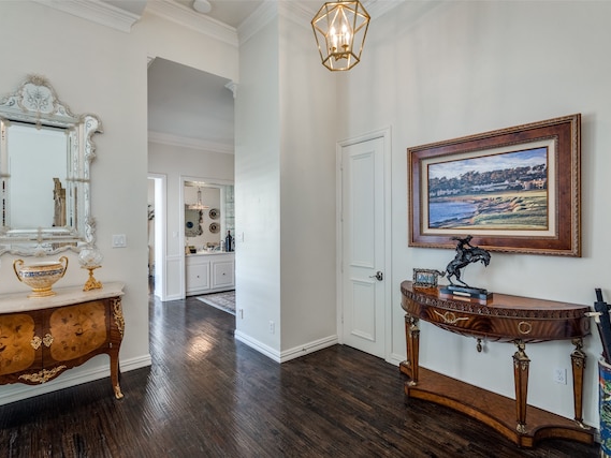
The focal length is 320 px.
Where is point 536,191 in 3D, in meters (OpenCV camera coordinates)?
(1.66, -0.27, 2.30)

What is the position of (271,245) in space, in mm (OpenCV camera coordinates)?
(-368, 172, 3390)

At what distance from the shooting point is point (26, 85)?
256 centimetres

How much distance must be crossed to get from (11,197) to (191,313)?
3.09 metres

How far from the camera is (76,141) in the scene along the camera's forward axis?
2.79 meters

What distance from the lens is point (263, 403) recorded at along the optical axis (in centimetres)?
249

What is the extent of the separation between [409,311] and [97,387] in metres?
2.75

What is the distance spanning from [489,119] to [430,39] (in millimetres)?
976

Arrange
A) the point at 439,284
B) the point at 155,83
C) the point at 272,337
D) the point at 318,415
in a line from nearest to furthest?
the point at 318,415 → the point at 439,284 → the point at 272,337 → the point at 155,83

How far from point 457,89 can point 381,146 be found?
833mm

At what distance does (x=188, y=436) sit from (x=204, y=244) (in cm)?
523

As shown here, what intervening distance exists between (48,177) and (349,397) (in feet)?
10.3

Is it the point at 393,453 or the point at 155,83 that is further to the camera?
the point at 155,83

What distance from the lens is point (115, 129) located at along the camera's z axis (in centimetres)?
299

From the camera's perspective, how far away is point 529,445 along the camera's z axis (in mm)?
1978

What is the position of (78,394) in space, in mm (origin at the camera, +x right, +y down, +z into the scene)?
(-1901, 1388, 2642)

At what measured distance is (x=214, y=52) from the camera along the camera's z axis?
11.9 feet

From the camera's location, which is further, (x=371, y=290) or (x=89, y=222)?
(x=371, y=290)

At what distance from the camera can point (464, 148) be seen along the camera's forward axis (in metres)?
2.63

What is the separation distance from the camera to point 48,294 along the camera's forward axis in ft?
7.95

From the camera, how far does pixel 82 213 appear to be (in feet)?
9.25

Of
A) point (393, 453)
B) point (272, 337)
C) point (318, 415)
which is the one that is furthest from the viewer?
point (272, 337)

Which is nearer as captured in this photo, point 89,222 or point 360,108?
point 89,222
